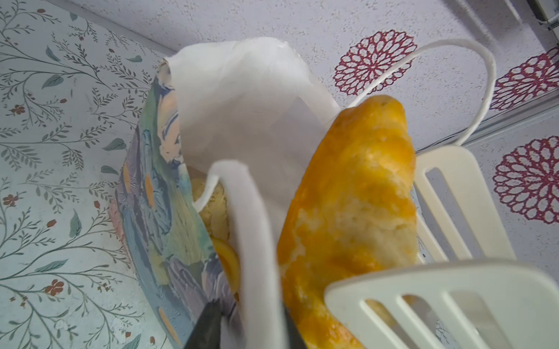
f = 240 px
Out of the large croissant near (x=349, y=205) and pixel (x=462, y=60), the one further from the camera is pixel (x=462, y=60).
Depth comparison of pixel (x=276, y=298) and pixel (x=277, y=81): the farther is pixel (x=277, y=81).
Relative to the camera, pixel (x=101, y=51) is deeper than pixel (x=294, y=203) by 24.9 centimeters.
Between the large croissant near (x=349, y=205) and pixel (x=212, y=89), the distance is 13.0 centimeters.
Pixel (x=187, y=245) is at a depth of 10.0 centimeters.
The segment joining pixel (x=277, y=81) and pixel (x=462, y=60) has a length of 60.1 centimeters.
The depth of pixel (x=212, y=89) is 17.6 centimeters.
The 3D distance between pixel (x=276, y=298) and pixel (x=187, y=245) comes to 4.5 centimeters.
